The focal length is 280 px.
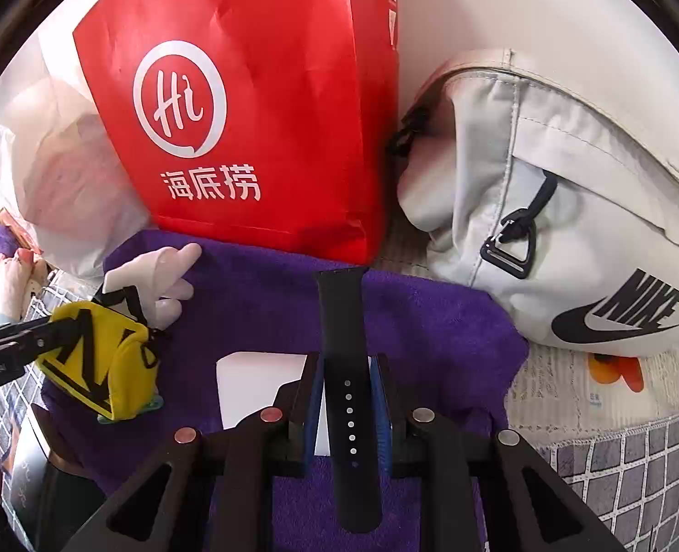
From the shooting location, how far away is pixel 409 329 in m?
0.170

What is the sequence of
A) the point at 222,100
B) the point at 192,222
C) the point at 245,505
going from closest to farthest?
the point at 245,505, the point at 222,100, the point at 192,222

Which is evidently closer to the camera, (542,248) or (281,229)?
(542,248)

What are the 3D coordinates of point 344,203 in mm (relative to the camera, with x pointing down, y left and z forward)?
(-43, -3, 163)

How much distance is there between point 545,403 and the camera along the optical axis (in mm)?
142

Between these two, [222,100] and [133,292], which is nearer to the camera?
[222,100]

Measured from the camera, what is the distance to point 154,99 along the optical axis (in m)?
0.126

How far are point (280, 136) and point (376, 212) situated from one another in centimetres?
8.4

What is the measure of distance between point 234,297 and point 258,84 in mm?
155

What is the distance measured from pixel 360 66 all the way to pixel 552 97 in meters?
0.095

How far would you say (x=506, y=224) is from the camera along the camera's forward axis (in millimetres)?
137

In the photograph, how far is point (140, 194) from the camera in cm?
21.4

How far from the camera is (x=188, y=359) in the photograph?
0.182 meters

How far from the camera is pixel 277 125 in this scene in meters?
0.132

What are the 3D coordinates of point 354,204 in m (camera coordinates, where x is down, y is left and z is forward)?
(-0.043, -0.009, 0.164)

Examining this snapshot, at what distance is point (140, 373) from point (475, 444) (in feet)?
0.623

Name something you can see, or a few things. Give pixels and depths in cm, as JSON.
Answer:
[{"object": "grey Nike bag", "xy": [570, 206], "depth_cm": 10.8}, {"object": "black watch strap", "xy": [346, 344], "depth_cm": 12.1}, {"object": "towel", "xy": [433, 326], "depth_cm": 16.5}]

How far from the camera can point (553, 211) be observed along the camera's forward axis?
116 mm
